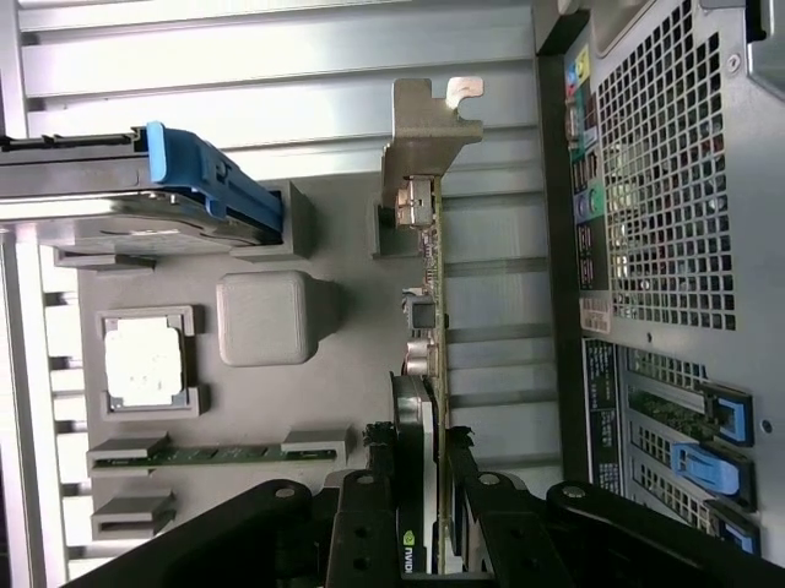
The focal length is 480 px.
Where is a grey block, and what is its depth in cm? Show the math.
Location: (276, 315)
Endpoints: (276, 272), (280, 364)
Span in the image = sqrt((280 - 276)^2 + (364 - 272)^2) = 92 px
Real span: about 2.8 cm
Distance = focal length * real span / span in the image = 480 * 2.8 / 92 = 14.6 cm
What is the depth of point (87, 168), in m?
0.14
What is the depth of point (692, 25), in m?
0.16
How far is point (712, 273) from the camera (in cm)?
15.6
